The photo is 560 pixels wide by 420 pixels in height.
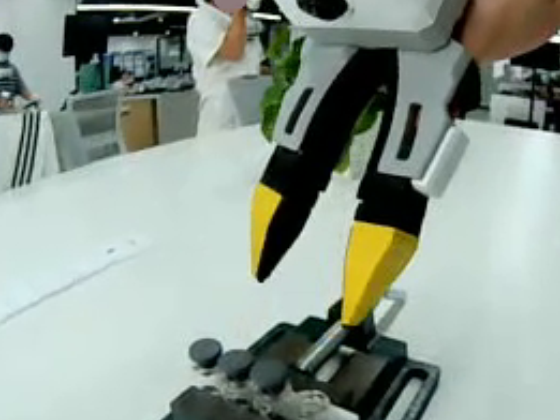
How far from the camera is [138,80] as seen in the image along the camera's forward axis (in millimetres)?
6043

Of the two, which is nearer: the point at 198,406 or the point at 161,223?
the point at 198,406

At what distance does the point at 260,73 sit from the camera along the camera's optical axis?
170.9 cm

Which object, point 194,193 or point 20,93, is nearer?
point 194,193

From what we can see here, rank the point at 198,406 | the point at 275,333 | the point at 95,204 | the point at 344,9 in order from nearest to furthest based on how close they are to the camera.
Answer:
the point at 344,9
the point at 198,406
the point at 275,333
the point at 95,204

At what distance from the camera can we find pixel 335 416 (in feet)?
0.665

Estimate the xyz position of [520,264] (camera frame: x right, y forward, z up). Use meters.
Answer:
(0.265, 0.452, -0.057)

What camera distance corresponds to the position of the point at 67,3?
498.1 centimetres

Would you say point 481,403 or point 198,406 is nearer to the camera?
point 198,406

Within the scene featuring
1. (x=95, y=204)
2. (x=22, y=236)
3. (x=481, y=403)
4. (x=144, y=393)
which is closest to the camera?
(x=481, y=403)

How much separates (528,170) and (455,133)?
875mm

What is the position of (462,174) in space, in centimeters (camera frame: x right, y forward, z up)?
(35.9, 85.4, 7.7)

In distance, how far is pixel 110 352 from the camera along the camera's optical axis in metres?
0.342

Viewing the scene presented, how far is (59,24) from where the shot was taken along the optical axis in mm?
4941

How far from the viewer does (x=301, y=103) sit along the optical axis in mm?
230

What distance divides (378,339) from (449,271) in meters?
0.184

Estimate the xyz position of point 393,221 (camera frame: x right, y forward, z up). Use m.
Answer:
(0.048, 0.187, -0.005)

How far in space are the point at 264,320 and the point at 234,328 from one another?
2.8 cm

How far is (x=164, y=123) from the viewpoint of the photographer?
16.722 feet

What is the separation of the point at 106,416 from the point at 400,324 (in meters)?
0.242

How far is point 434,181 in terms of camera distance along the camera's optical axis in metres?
0.181

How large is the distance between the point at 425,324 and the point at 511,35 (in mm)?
249

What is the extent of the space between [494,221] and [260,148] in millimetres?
713
